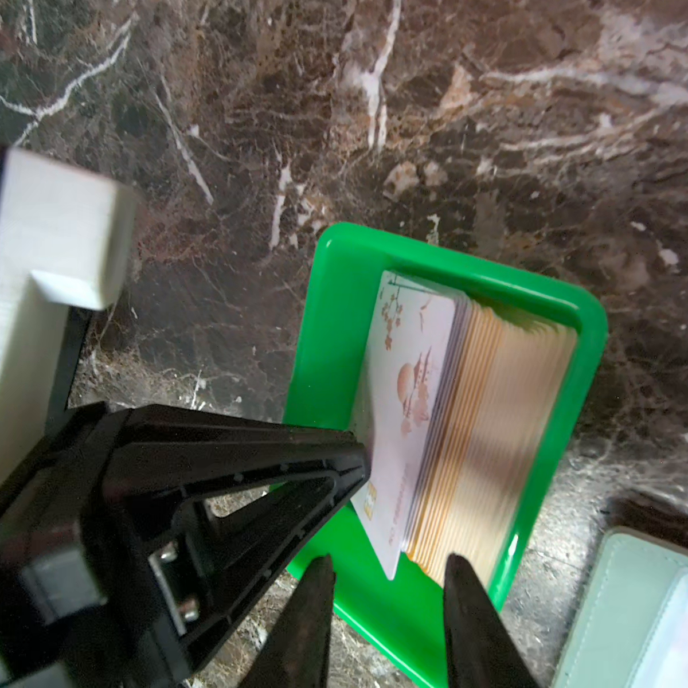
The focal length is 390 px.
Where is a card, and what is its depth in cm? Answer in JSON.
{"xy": [413, 311], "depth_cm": 13.0}
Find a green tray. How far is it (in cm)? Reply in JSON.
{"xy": [394, 610], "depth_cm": 14.4}
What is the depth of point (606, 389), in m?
0.132
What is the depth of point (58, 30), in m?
0.297
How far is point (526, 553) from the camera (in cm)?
15.1
